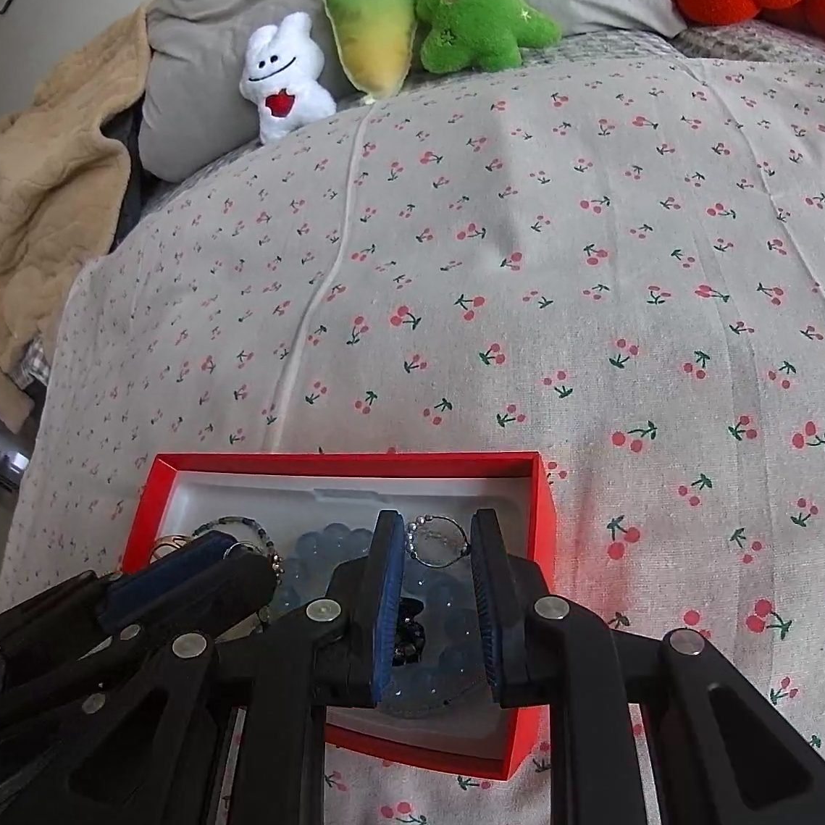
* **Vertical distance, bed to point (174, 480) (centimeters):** 3.8
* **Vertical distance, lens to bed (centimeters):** 16.5
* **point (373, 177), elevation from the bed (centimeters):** 1.8
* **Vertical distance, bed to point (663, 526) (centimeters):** 0.0
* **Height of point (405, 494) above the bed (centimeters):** 3.4
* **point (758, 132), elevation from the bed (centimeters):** 1.8
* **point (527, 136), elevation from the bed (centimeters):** 2.4
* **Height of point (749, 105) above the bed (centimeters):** 2.5
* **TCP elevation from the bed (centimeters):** 4.2
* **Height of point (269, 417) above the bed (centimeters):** 0.0
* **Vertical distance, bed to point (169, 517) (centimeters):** 3.6
